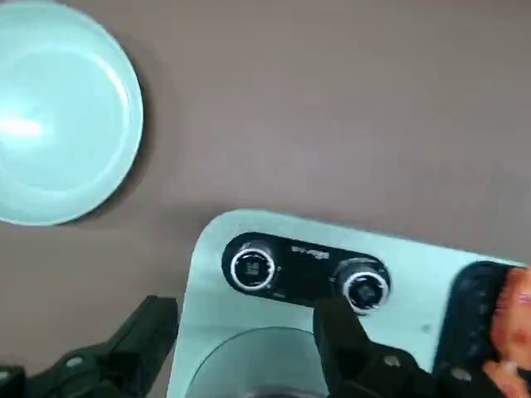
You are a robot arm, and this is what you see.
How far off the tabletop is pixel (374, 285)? 7.5 cm.
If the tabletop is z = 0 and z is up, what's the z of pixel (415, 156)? 0.0 cm.
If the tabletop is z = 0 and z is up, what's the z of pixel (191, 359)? 5.5 cm.
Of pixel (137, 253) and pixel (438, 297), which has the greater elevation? Pixel (438, 297).
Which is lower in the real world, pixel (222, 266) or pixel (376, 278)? Pixel (222, 266).
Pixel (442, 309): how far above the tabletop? 5.7 cm.
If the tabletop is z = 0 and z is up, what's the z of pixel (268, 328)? 5.8 cm.
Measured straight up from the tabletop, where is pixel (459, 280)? 5.7 cm.
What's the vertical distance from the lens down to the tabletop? 31.2 cm.
